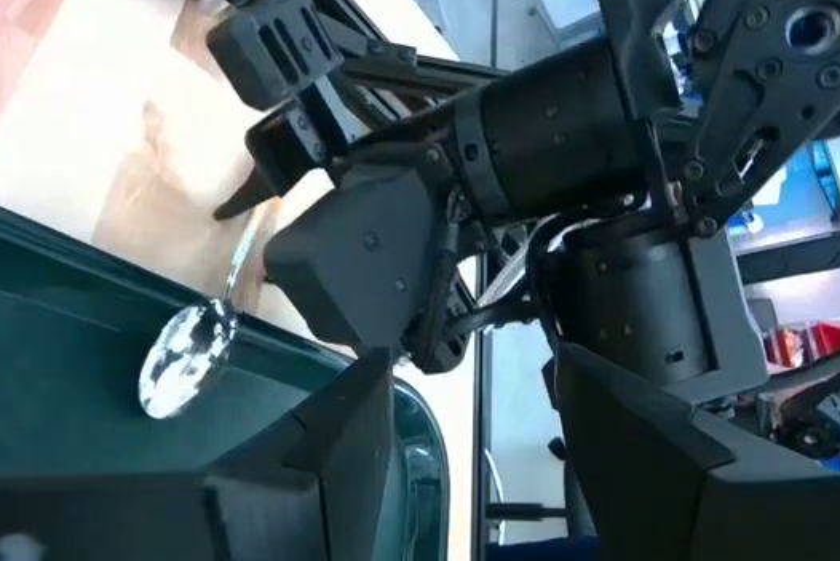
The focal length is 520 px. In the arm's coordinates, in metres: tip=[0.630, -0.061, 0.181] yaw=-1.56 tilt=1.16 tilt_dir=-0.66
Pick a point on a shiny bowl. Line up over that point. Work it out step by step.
Shiny bowl: at (179, 358)
Going straight down, the gripper lands at: (84, 441)
Offset right in the picture ≈ 0.017 m
Offset up in the picture ≈ 0.033 m
Picture right, in the arm's axes = (cos(yaw), sin(yaw)) = (cos(-1.56), sin(-1.56)) = (0.011, -1.000)
Picture up, in the arm's axes = (-sin(yaw), cos(yaw)) = (1.000, 0.011)
Move = offset right × picture right + offset up × picture up = 0.017 × (0.011, -1.000) + 0.033 × (1.000, 0.011) = (0.033, -0.017) m
Target = tip + move = (0.630, -0.061) + (0.033, -0.017) = (0.663, -0.078) m
Distance to move = √(0.033² + (-0.017)²) = 0.037 m
Lined up before the move (within 0.02 m)? 0.037 ≥ 0.02, so no
